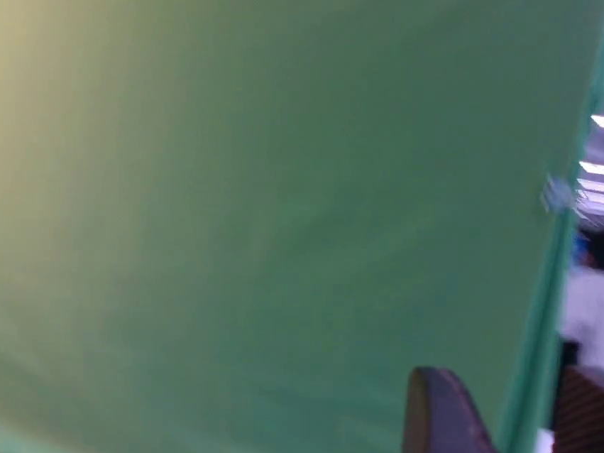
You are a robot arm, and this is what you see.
(1) Tell me the distance between the camera and the spot at (108, 112).
Solution: ~77.1 centimeters
(2) Guess how far the spot at (430, 159) is from the lens.
Solution: ~69.2 centimeters
(3) Tell me how far into the scene the spot at (362, 88) sits, measured from the camera.
Solution: ~70.0 centimeters
(4) The spot at (365, 335) and the spot at (2, 324): distance?
Solution: ~45.5 centimeters
